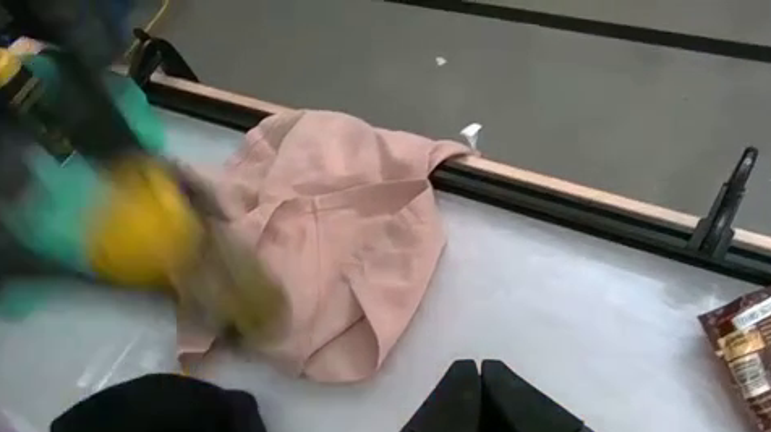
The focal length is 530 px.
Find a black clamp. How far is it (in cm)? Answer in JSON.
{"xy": [711, 235], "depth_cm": 36.7}
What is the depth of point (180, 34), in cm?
222.4
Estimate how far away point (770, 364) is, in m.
0.328
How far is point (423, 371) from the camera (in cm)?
39.0
